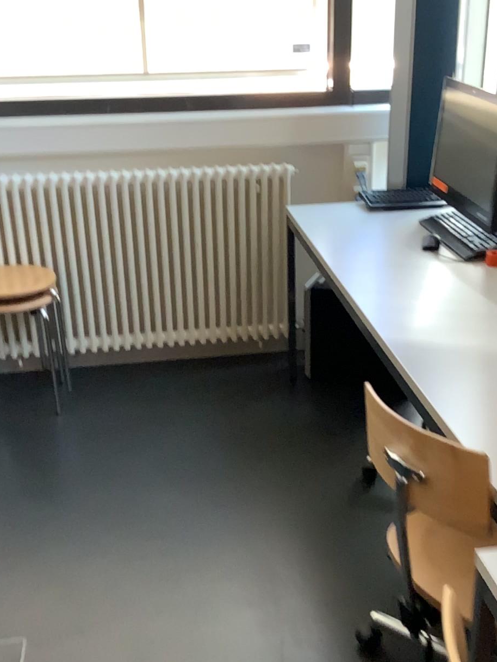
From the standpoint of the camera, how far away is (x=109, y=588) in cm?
237

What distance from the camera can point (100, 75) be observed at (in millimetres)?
3515

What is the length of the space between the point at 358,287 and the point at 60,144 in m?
1.55

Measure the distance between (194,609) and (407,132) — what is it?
1945 millimetres

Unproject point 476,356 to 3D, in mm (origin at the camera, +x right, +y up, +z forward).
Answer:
(524, -59, 1991)

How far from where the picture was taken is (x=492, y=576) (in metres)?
1.25

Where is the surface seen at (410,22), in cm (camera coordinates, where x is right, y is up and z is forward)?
(59, 112, 317)

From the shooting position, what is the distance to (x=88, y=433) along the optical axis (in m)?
3.18

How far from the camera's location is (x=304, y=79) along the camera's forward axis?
3.62m

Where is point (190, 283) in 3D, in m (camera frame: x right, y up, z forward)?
(-0.24, 0.20, 3.68)

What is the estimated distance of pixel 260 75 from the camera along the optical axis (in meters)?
3.62

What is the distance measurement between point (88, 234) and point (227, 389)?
2.74 feet

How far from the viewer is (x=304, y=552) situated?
2499 millimetres

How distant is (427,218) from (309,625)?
4.85 ft

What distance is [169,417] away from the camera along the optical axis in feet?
10.8

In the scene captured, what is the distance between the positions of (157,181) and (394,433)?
209 cm

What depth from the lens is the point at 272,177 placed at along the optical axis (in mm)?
3534
